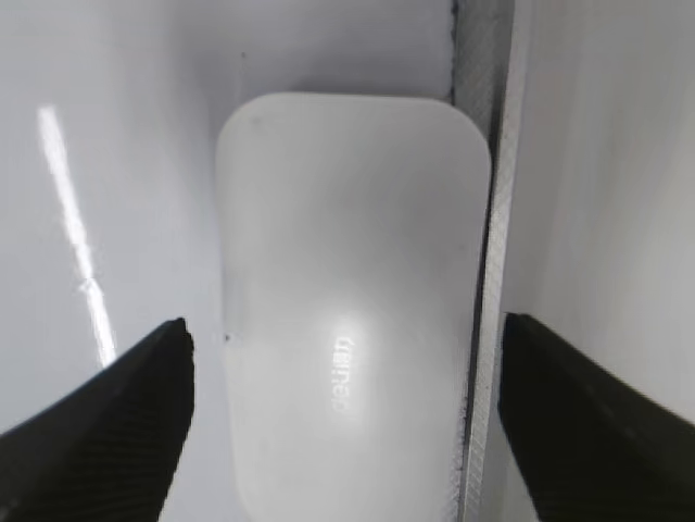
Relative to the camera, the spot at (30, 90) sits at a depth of 6.5 inches.
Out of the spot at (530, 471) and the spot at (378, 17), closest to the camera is the spot at (530, 471).
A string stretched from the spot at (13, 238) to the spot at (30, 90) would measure 2.1 inches.
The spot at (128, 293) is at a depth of 7.5 inches.
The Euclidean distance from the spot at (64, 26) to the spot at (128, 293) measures 3.5 inches.
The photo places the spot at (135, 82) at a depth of 6.3 inches.
